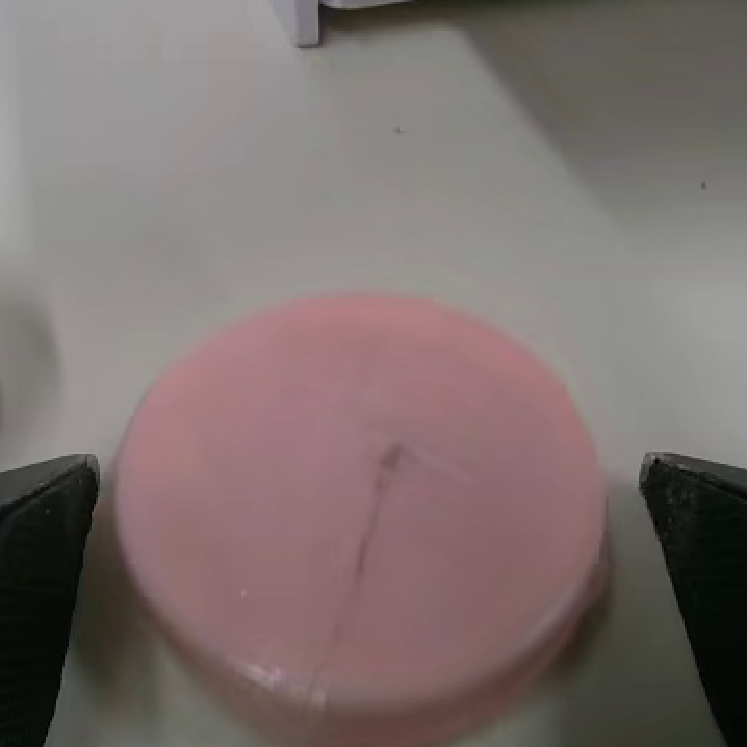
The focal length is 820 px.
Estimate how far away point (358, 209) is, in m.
0.145
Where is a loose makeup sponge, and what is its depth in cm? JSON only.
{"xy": [363, 512], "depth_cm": 8.8}
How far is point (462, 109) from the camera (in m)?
0.165
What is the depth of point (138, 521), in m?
0.090
